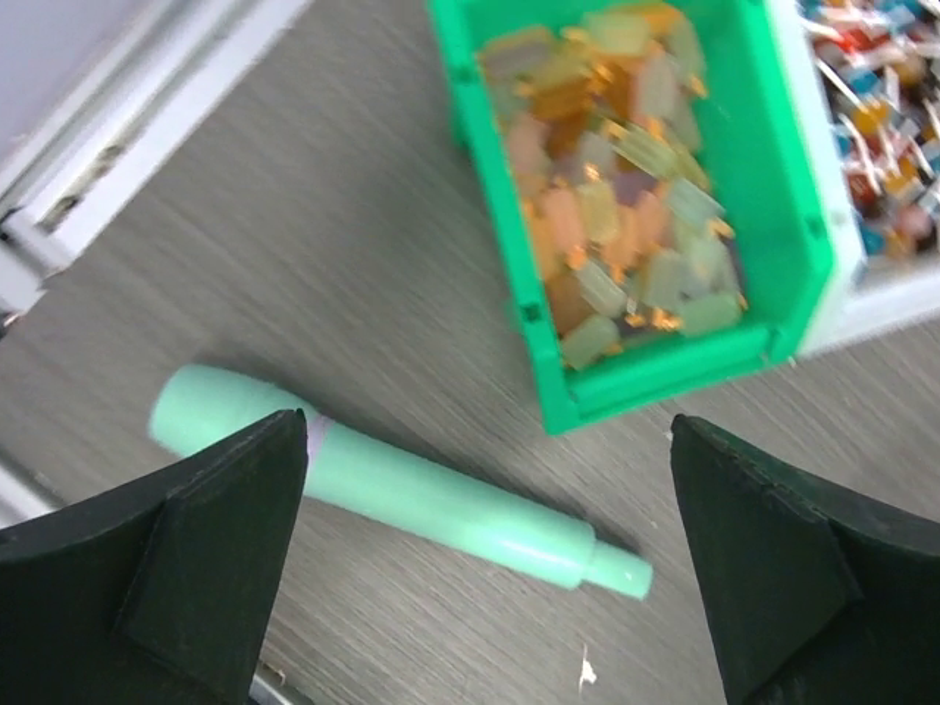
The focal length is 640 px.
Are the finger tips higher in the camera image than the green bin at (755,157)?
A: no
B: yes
A
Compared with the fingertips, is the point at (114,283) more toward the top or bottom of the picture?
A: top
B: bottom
A
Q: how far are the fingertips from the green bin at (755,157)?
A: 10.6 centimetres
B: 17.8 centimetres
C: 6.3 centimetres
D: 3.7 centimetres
B
